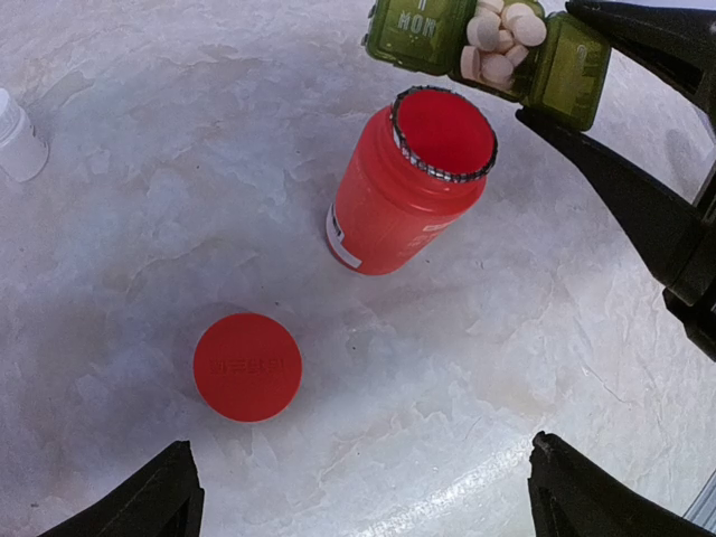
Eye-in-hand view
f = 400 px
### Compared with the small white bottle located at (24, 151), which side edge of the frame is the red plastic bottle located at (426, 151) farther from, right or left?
Left

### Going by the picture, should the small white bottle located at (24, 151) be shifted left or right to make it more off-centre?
Left

